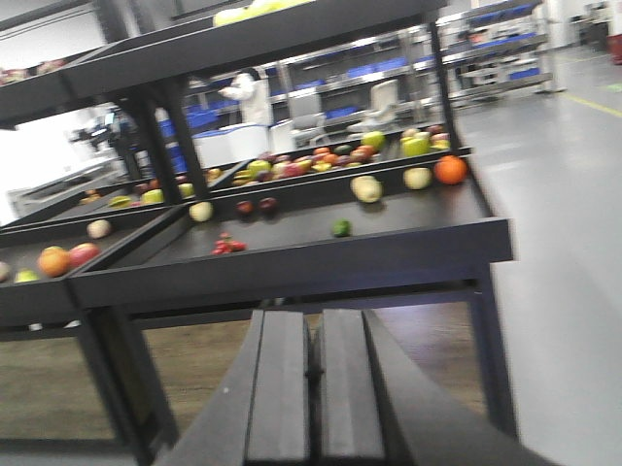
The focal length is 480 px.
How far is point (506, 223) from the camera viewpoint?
1.019 metres

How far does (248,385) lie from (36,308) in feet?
5.035

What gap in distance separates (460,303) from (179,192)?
129.0 cm

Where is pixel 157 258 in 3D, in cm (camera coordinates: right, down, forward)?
(-48.4, 13.6, 153.9)

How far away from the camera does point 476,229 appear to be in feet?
3.449

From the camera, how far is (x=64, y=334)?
149.6 cm

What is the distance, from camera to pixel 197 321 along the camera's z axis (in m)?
1.370

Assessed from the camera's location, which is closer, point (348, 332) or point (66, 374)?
point (348, 332)

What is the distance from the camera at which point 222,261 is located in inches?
47.54

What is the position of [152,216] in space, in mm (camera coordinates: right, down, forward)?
(-655, 3, 2008)

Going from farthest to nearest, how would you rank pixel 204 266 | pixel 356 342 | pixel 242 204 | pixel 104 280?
pixel 242 204
pixel 104 280
pixel 204 266
pixel 356 342

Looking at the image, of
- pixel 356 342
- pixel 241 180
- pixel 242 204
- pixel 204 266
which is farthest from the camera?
pixel 241 180

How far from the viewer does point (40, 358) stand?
1.560 meters

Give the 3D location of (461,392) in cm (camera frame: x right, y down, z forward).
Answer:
(39.0, 45.6, 124.8)

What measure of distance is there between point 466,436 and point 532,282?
2462 millimetres

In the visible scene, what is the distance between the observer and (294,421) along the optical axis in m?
0.078

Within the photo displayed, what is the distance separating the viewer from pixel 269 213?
177.8cm

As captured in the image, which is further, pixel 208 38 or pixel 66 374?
pixel 66 374

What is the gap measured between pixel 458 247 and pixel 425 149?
0.975 metres

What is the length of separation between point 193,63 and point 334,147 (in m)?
1.225

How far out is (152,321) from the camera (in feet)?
4.622

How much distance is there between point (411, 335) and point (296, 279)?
33.5cm

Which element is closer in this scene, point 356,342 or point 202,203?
point 356,342
